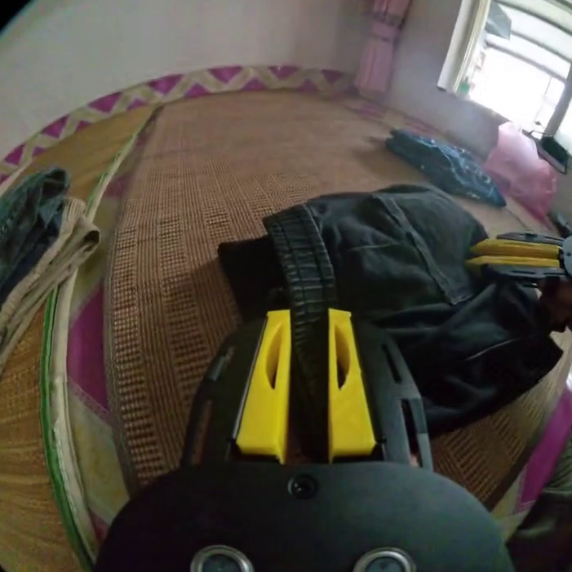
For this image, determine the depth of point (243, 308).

23.2 cm.

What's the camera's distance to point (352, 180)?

43.1 cm.

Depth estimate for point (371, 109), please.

114.0 cm.

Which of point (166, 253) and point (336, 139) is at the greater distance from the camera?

Point (336, 139).

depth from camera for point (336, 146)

56.5 cm.

